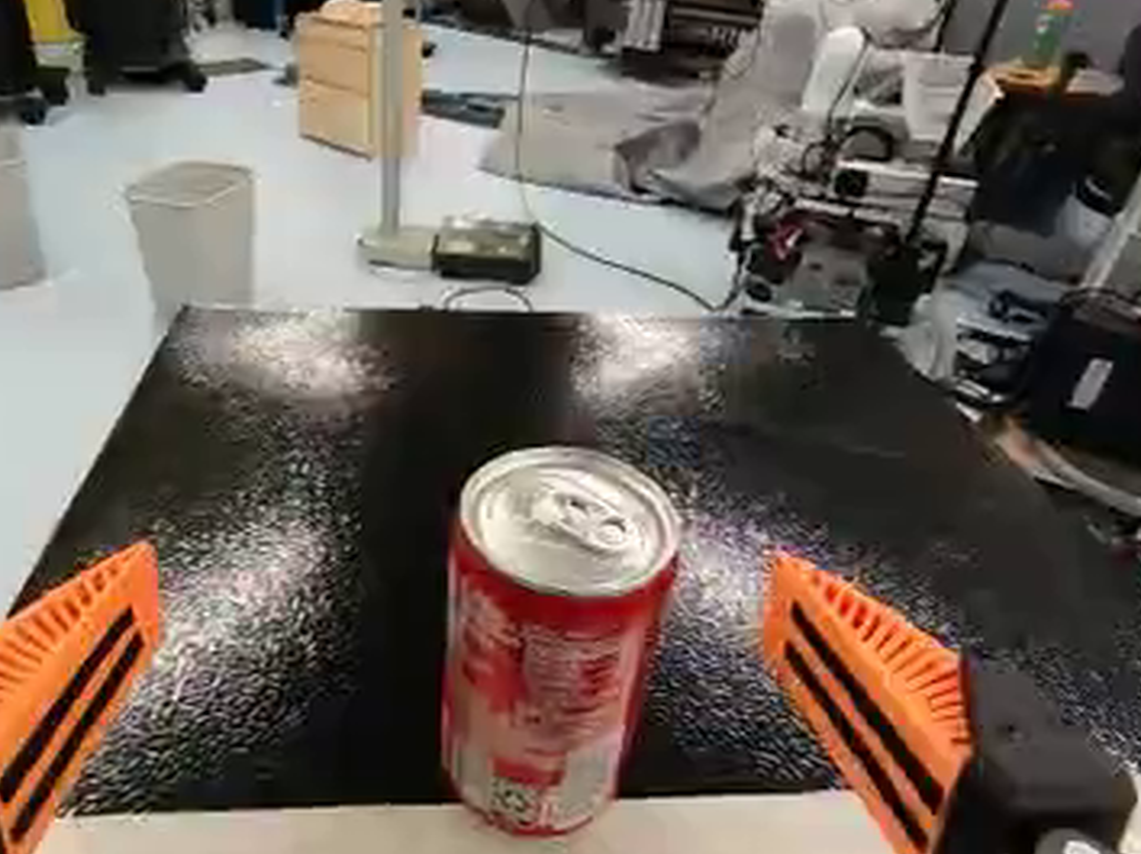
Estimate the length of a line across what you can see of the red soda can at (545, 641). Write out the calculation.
True size ≈ 5.3 cm
Edges: (449, 617), (649, 667)
Size in pixels = sqrt((649 - 449)^2 + (667 - 617)^2) = 206 px
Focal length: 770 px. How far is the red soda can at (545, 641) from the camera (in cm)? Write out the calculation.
Distance from the camera = focal length * true size / size in pixels = 770 * 5.3 / 206 = 19.8 cm
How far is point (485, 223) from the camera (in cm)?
267.8
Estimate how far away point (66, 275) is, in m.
2.36
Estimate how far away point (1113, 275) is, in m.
1.30
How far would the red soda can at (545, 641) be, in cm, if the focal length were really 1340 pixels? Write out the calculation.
Distance from the camera = focal length * true size / size in pixels = 1340 * 5.3 / 206 = 34.5 cm
